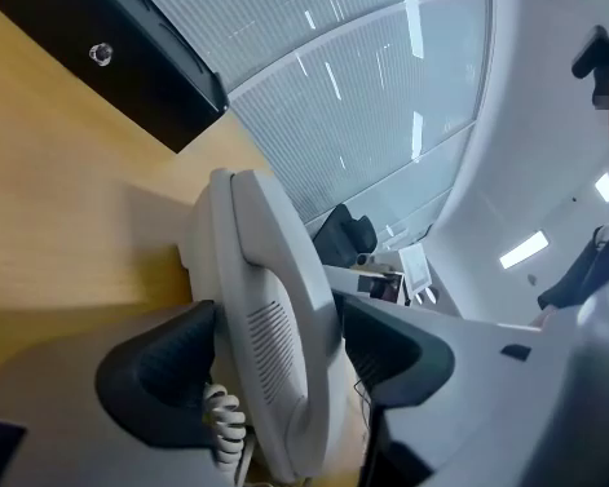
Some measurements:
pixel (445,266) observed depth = 357 cm.
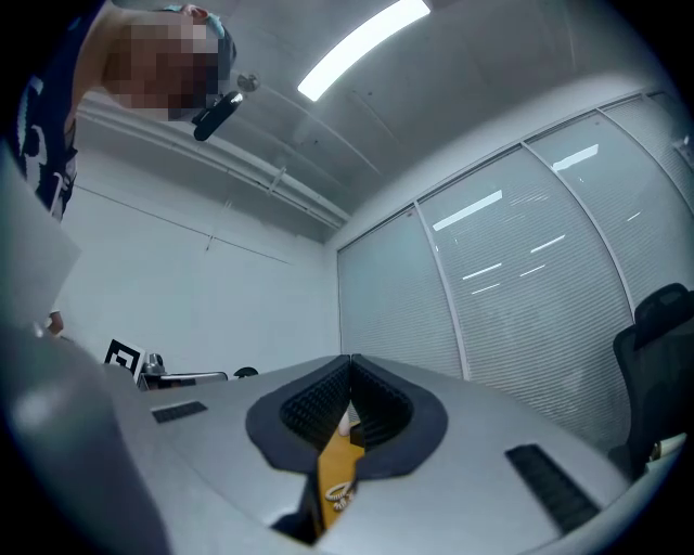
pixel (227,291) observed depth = 126 cm.
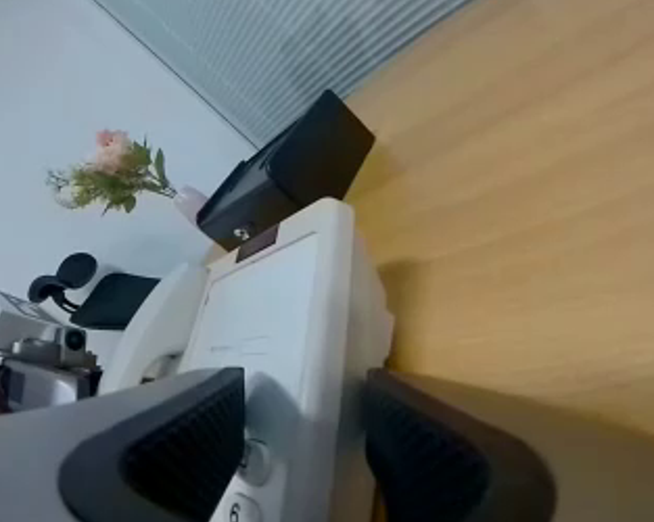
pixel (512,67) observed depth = 23 cm.
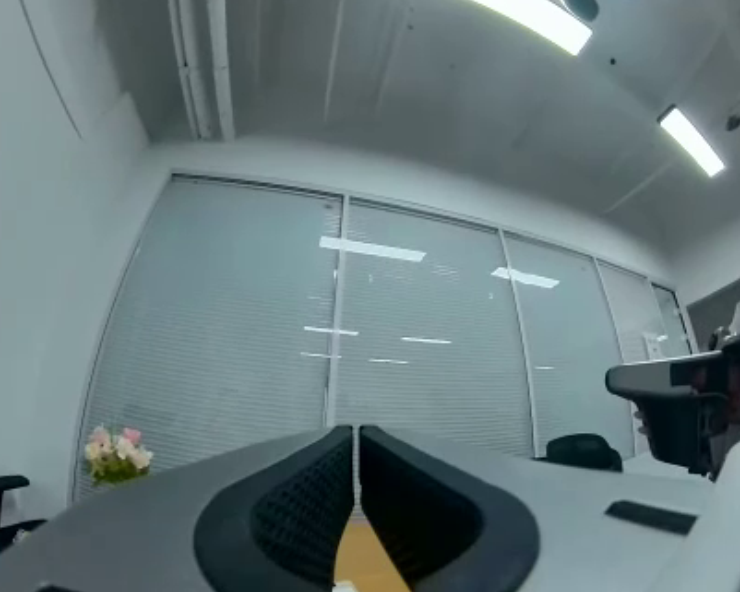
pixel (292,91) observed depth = 200 cm.
